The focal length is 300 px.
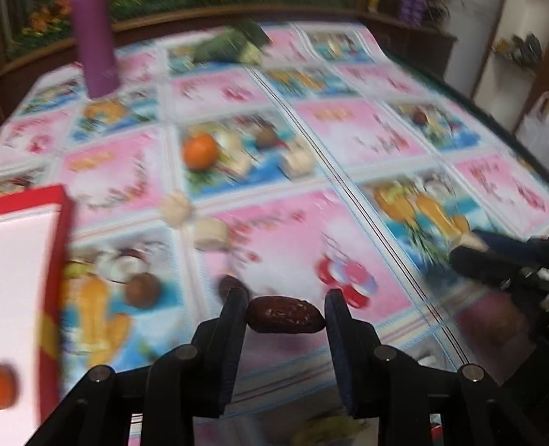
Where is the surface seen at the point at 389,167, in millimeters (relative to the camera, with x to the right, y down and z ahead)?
(119, -58, 290)

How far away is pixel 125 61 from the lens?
18.31 inches

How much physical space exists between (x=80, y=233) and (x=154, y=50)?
0.442 metres

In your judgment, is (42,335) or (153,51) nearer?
(42,335)

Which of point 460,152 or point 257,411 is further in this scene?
point 460,152

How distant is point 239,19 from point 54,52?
2.765 feet

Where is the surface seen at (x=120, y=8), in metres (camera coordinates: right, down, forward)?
(-0.685, -0.930, 0.924)

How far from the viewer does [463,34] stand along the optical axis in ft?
3.915

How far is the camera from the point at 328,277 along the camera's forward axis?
0.660 feet

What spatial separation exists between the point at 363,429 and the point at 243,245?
14.9 centimetres

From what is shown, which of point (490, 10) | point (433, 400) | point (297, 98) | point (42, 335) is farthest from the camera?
point (490, 10)

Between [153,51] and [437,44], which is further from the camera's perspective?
[437,44]

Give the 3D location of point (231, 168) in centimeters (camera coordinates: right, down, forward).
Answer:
(-3.7, -4.7, 25.4)

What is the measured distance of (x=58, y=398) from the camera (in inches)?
4.89

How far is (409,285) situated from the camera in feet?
0.646

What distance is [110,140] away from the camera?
0.306 meters

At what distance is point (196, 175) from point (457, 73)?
5.915ft

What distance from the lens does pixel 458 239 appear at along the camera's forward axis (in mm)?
158

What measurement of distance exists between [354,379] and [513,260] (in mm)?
117

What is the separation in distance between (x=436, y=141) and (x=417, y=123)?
0.142 feet

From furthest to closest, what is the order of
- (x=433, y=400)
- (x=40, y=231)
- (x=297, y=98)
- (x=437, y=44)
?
(x=437, y=44), (x=297, y=98), (x=40, y=231), (x=433, y=400)

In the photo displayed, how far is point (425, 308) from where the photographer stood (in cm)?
18.4

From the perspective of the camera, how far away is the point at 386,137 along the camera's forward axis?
0.328 metres
